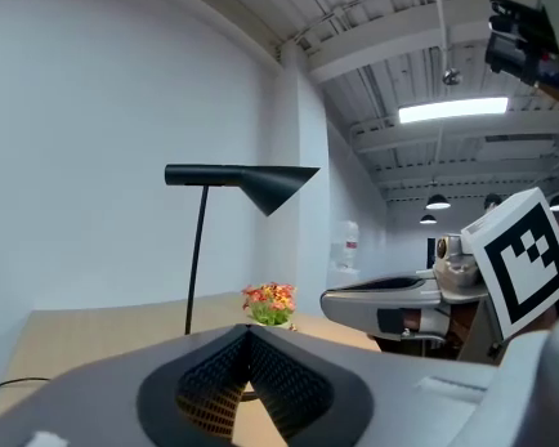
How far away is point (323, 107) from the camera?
1.79 m

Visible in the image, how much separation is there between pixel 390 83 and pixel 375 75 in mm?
254

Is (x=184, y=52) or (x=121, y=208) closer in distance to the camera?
(x=121, y=208)

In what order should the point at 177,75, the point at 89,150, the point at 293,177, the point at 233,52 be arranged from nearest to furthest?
the point at 293,177 < the point at 89,150 < the point at 177,75 < the point at 233,52

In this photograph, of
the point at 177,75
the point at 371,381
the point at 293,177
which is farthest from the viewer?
the point at 177,75

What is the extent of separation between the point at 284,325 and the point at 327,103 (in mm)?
2779

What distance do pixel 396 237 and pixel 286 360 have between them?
5.73 m

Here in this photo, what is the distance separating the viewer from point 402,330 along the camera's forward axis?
0.12 metres

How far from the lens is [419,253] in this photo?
4553 millimetres

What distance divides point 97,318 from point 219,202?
79.7 centimetres

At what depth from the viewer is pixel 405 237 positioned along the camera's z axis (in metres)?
4.78

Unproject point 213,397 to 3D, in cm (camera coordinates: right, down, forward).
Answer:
(-2.4, 7.2, 6.0)

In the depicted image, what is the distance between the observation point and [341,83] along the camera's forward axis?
2177 mm

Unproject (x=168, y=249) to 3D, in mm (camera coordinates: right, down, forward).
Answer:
(-501, 117, 781)

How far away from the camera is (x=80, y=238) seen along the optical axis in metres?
0.48

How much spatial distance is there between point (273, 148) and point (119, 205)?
1.14 metres

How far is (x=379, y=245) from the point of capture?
15.633 feet

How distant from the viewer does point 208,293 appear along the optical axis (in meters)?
0.95

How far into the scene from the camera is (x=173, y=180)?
0.34m

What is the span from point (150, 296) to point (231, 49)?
1.68 metres

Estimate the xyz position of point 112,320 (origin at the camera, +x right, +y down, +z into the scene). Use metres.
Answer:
(-0.549, 0.331, 0.463)

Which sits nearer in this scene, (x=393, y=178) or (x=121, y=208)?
(x=121, y=208)

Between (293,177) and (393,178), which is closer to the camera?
(293,177)
